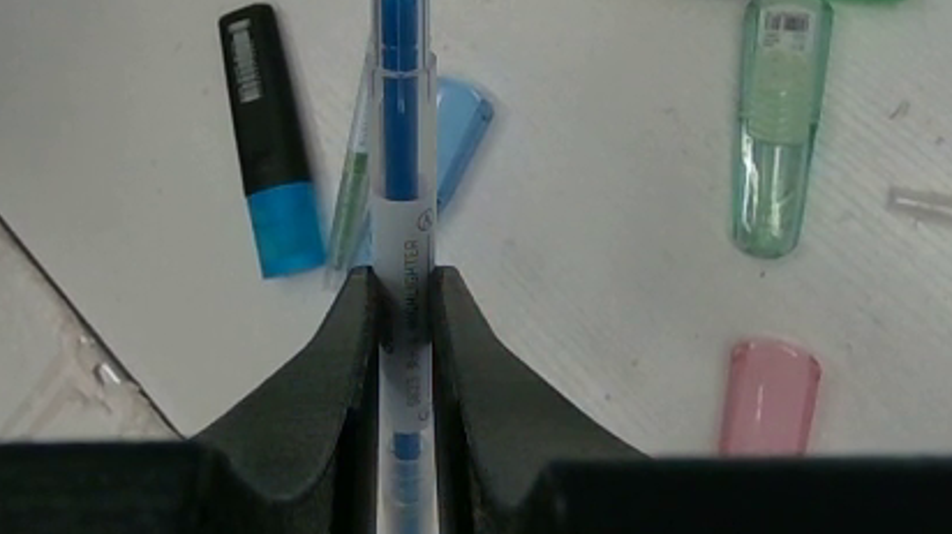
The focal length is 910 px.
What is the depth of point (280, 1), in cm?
36.2
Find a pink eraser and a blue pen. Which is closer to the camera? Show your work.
Pink eraser: pixel (772, 375), depth ≈ 28.6 cm
Blue pen: pixel (403, 93), depth ≈ 12.5 cm
Comparison: 12.5 < 28.6
Answer: blue pen
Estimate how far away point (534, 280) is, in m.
0.322
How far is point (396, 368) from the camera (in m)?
0.139
